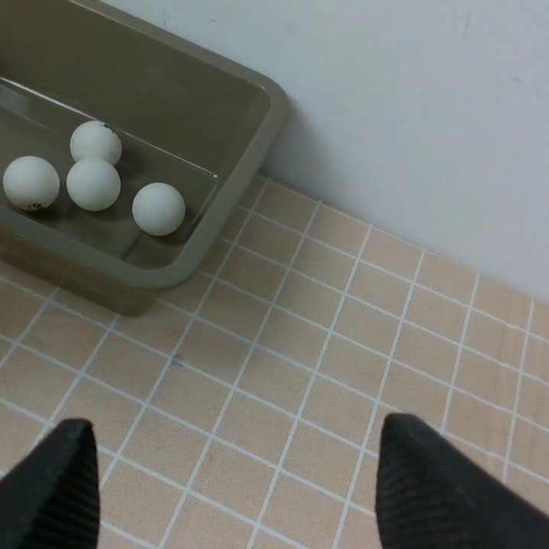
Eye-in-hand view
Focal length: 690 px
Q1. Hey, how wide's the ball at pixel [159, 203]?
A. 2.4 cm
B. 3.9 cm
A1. B

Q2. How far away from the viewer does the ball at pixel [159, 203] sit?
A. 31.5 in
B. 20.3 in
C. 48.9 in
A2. B

